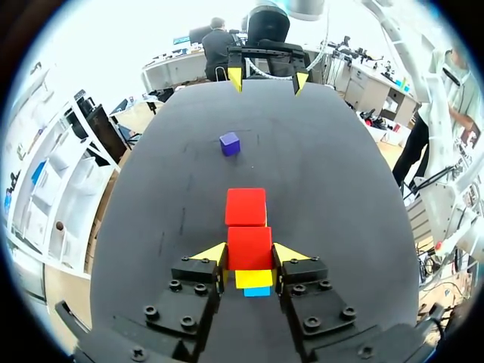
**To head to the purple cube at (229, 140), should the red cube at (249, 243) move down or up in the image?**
up

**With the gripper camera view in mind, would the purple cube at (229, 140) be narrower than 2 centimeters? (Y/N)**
N

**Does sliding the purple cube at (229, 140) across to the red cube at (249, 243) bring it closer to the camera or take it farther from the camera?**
closer

